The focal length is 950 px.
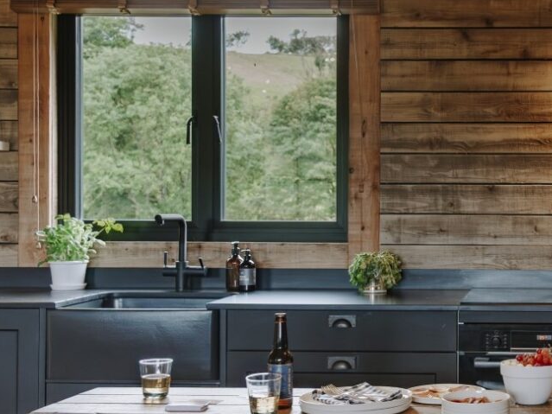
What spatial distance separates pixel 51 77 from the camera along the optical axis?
14.5 ft

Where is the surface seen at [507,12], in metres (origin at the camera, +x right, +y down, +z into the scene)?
(1.01, -0.85, 4.07)

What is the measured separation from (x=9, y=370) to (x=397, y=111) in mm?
1905

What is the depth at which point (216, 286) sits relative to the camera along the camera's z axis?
14.1ft

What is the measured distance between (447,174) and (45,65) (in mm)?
1861

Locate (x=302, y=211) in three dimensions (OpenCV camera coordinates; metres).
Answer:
(0.13, 0.02, 4.36)

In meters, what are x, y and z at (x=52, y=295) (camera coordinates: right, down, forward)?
(-0.91, 0.36, 4.01)

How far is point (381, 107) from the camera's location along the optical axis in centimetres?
416

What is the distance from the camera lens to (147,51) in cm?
450

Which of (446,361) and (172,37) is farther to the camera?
(172,37)

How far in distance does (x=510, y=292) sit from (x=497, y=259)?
0.68 ft

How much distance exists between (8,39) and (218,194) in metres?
1.16

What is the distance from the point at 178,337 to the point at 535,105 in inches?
70.8

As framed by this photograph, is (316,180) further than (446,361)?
Yes

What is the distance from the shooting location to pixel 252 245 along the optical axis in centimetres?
431

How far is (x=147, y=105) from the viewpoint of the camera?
449 centimetres

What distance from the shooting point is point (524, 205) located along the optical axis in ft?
13.3

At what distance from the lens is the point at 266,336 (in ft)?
12.0

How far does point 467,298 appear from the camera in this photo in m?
3.69

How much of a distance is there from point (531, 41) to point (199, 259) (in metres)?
1.76
